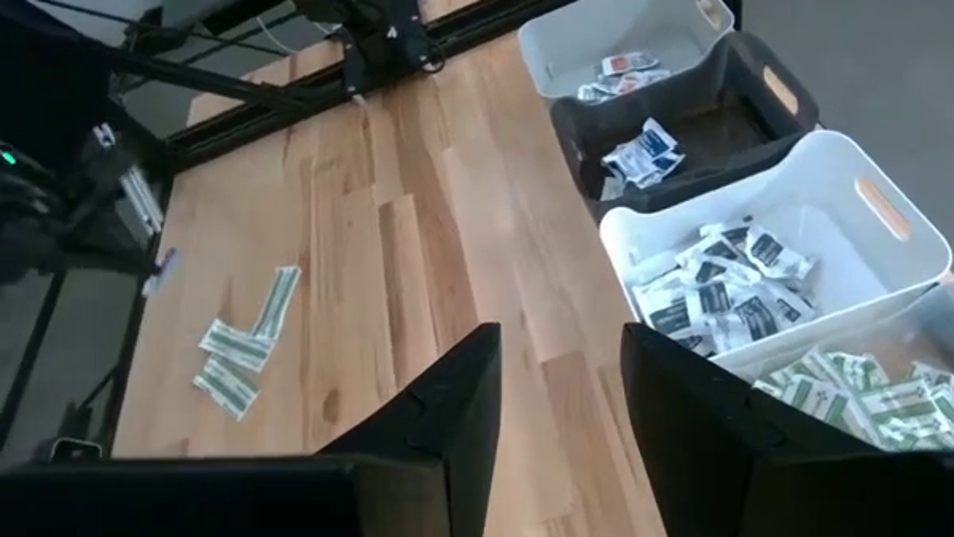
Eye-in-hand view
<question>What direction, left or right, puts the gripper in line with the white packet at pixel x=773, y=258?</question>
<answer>Right.</answer>
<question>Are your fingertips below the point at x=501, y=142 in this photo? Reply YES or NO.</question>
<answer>YES.</answer>
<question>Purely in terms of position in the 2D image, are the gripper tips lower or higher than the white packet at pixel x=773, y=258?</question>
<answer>Lower.</answer>
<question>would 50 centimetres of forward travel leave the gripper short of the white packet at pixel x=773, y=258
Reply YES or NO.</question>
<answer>NO.</answer>
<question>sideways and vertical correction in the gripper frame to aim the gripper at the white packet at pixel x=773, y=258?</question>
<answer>Right by 18.9 centimetres and down by 9.1 centimetres.</answer>
